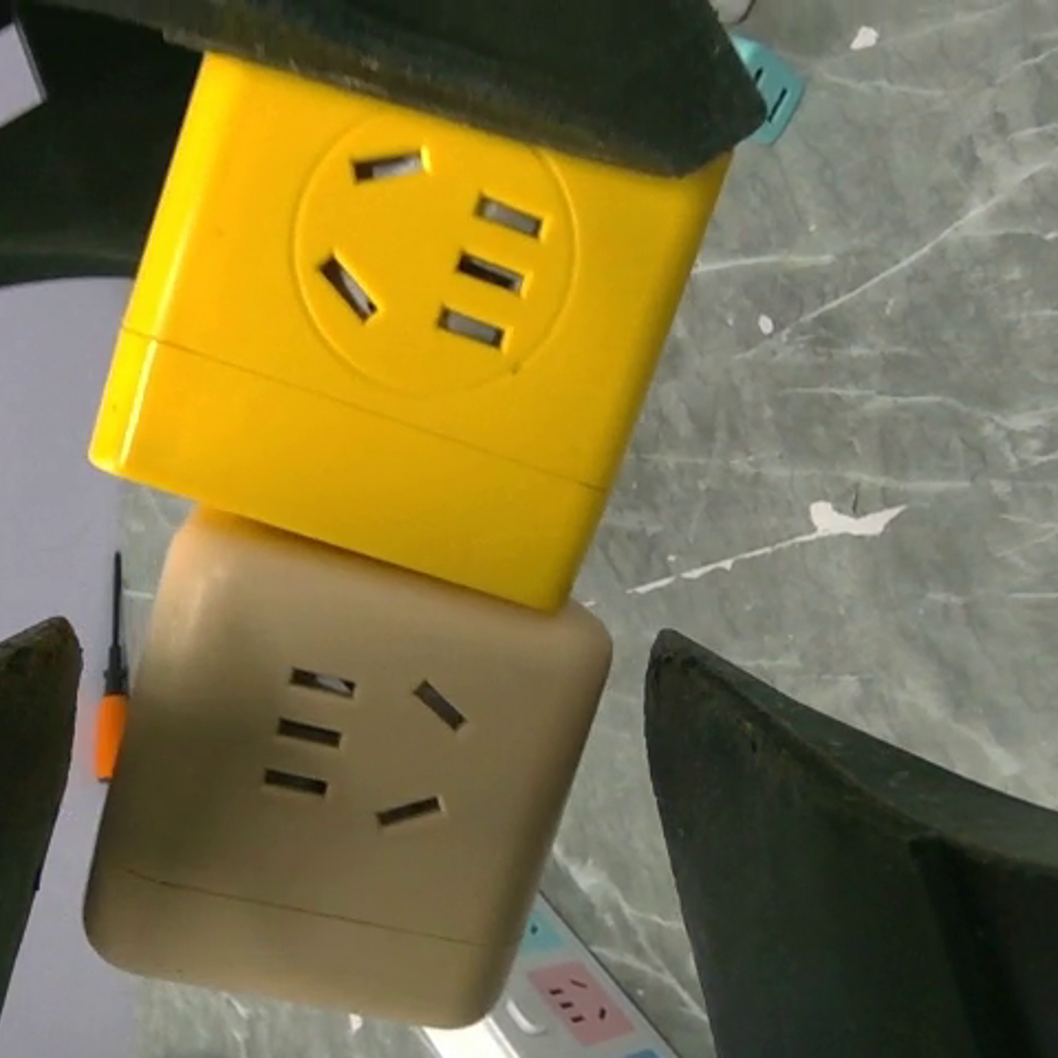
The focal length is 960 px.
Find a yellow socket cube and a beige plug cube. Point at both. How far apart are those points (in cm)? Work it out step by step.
Yellow socket cube: pixel (413, 276), depth ≈ 10.3 cm
Beige plug cube: pixel (366, 704), depth ≈ 11.2 cm
Gap in the image plane ≈ 4.8 cm
Depth gap = 11.2 - 10.3 = 0.9 cm
Total distance = sqrt(gap in the image plane^2 + depth gap^2) = sqrt(4.8^2 + 0.9^2) = 4.9 cm
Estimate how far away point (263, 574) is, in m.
0.108
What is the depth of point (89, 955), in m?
0.687
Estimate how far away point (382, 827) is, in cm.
11.5
